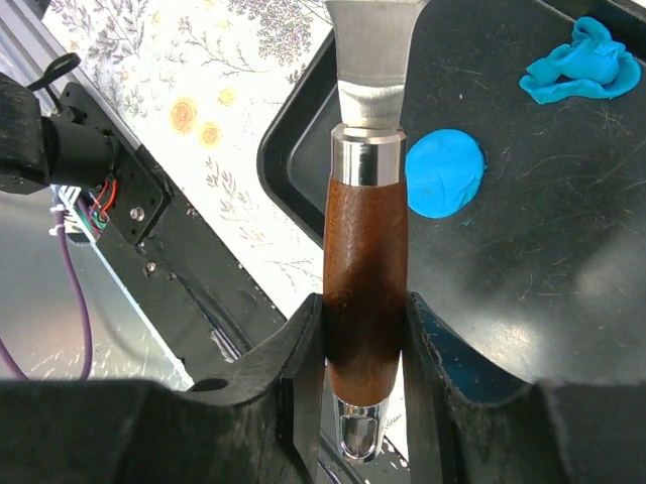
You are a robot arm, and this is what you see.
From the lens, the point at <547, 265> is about 10.8 inches away.
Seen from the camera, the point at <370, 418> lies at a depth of 5.5 inches.
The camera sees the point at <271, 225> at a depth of 15.2 inches.
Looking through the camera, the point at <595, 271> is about 10.3 inches away.
